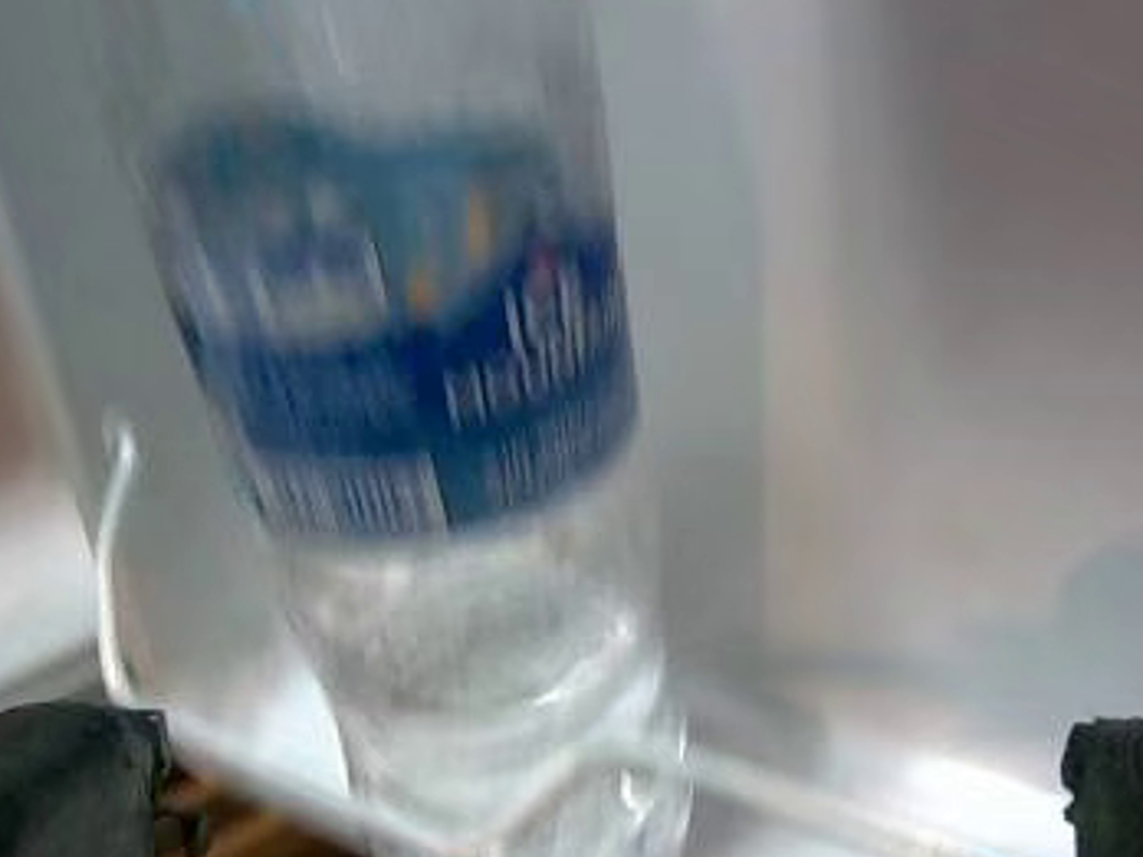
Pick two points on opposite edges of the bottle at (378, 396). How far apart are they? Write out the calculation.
Actual size ≈ 5.9 cm
Edge pixels: (218, 418), (632, 363)
Size in the image = √((632 - 218)² + (418 - 363)²) = 418 px
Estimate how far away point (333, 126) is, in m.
0.157
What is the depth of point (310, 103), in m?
0.156
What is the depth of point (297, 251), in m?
0.161
